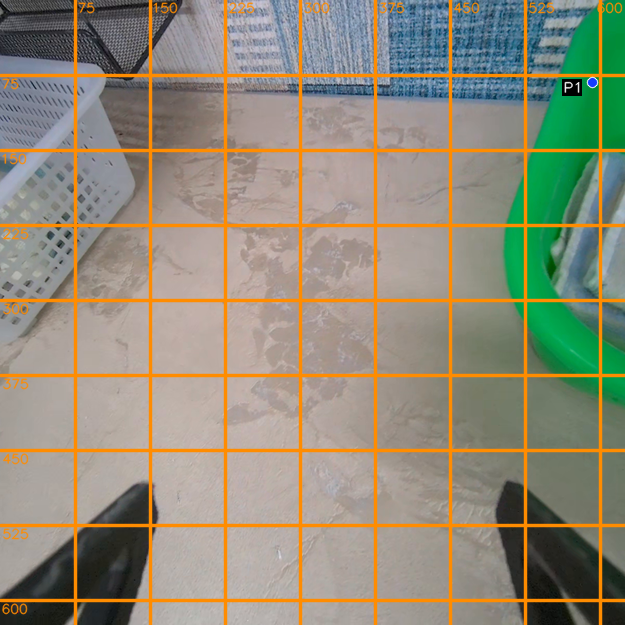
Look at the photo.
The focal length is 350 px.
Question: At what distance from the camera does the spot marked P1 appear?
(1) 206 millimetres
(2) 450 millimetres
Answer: 1

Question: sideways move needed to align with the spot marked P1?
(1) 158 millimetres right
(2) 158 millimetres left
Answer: 1

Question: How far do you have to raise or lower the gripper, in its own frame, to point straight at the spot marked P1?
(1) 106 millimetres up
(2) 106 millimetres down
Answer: 1

